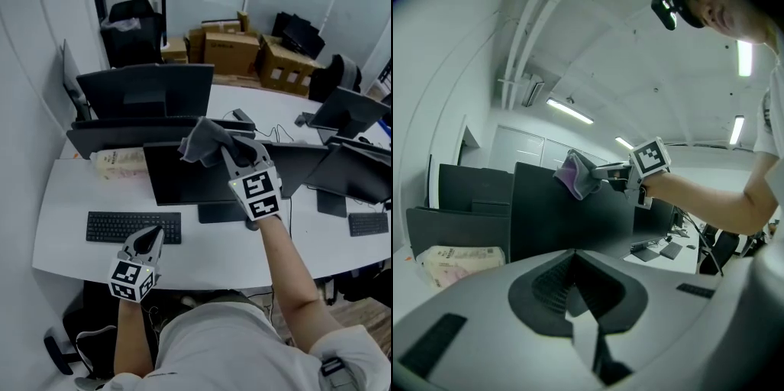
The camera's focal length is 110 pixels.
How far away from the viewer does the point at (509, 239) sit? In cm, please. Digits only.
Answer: 19.0
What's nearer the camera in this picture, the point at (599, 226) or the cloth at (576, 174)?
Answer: cloth at (576, 174)
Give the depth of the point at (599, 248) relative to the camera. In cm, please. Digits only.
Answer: 38.1
